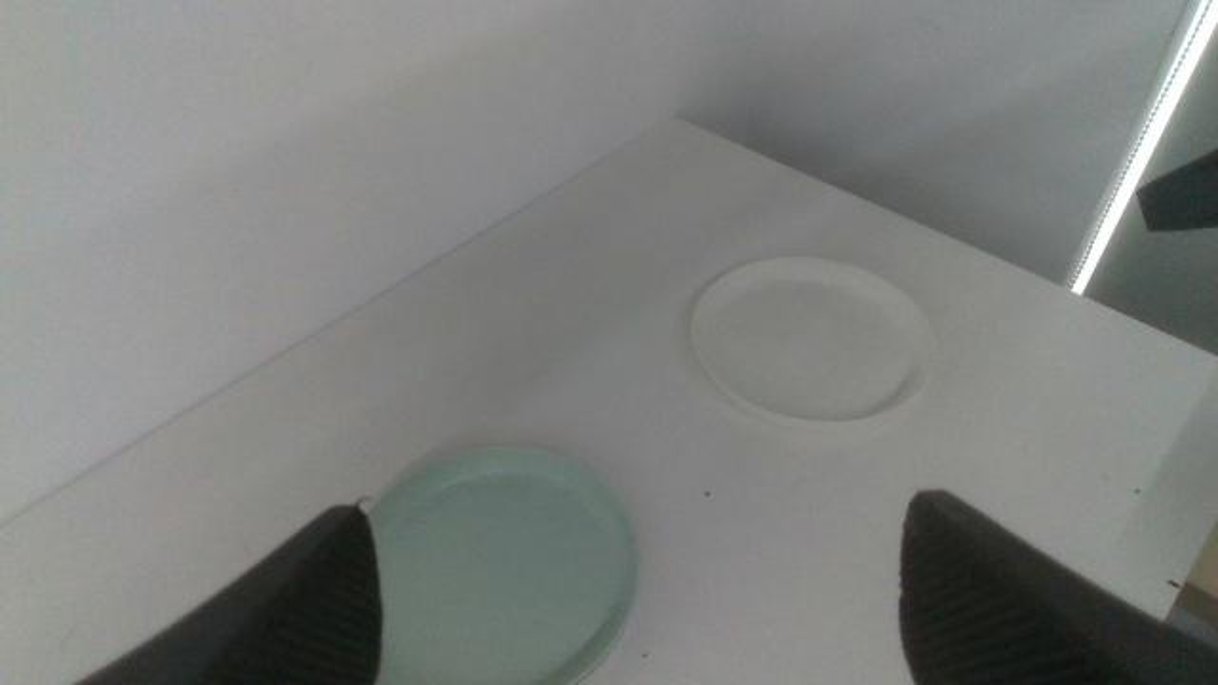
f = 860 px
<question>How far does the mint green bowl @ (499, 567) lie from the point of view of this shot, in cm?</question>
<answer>58.2 cm</answer>
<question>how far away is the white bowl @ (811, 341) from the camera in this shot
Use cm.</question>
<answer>69.5 cm</answer>
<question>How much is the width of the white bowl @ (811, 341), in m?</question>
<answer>0.187 m</answer>
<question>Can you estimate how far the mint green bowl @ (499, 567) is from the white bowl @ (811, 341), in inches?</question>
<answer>12.0 in</answer>
